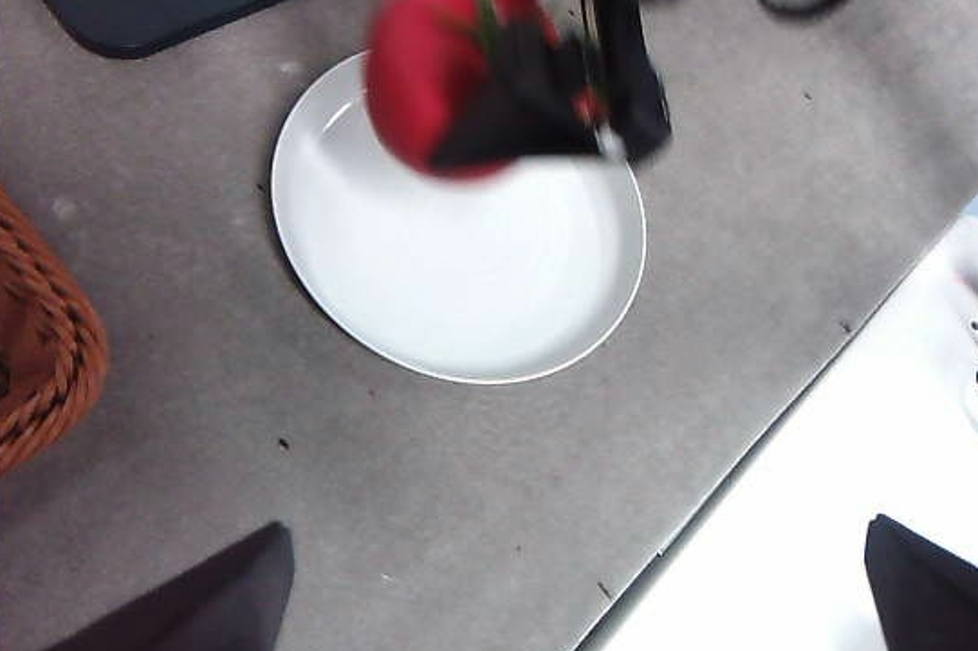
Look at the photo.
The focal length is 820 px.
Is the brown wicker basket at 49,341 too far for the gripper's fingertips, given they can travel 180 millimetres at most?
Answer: yes
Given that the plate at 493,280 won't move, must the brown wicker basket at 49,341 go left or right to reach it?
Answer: right
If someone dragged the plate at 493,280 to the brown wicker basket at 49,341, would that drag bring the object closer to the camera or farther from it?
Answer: closer
